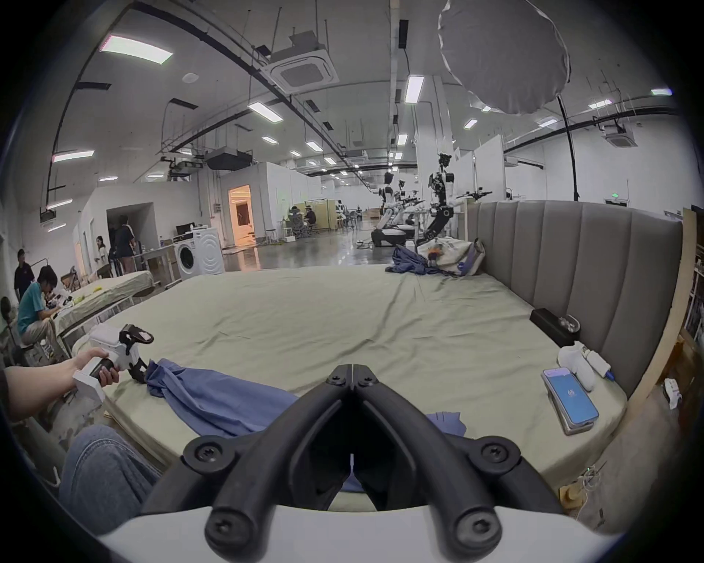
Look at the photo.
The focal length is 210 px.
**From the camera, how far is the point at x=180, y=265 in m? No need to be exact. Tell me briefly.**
Somewhere near 2.6 m.

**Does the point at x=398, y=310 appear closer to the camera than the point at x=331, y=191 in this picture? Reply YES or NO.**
YES

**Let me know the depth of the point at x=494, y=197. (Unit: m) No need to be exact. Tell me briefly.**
The point at x=494, y=197 sits about 2.2 m away.

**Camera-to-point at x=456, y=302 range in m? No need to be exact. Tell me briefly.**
Approximately 0.6 m.

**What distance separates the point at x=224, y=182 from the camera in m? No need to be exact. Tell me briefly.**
Maybe 6.7 m.

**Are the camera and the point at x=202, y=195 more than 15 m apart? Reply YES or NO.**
NO

